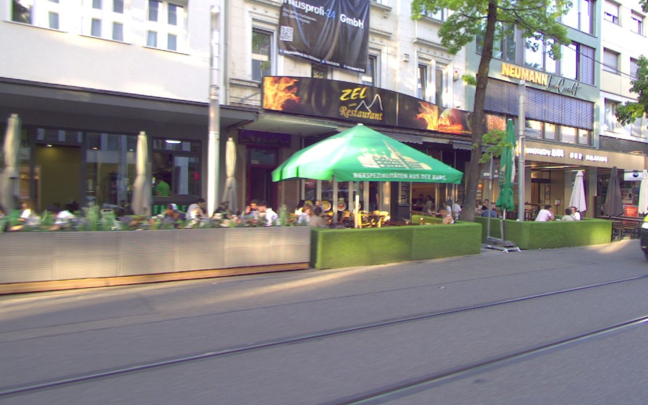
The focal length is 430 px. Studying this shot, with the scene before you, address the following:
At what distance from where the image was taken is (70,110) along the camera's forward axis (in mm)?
11366

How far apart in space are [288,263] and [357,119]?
6.39 meters

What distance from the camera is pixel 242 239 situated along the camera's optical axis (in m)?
8.44

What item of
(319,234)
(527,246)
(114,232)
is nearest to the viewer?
(114,232)

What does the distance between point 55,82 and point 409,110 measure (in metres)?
10.7

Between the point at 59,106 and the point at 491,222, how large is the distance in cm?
1313

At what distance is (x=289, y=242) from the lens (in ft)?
29.5

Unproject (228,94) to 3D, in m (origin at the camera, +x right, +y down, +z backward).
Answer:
(-3.12, -3.40, -13.78)

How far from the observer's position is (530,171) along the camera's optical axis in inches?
951

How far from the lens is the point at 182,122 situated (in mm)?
13033

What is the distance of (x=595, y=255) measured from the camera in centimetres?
1129

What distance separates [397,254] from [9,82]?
30.8 ft

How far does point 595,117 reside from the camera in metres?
26.3

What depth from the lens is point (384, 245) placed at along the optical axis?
34.3ft

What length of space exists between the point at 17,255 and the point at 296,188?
971cm

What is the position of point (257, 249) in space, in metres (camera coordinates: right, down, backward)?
(-1.36, 0.92, -8.64)

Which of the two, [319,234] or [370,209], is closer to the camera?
[319,234]

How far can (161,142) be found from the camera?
1436 centimetres

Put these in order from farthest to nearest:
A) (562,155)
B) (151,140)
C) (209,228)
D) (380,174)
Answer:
1. (562,155)
2. (151,140)
3. (380,174)
4. (209,228)

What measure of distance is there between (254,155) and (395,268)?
381 inches

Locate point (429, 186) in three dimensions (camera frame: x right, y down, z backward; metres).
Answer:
(5.15, -0.77, -21.19)

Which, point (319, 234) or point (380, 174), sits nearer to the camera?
point (319, 234)

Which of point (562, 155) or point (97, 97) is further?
point (562, 155)
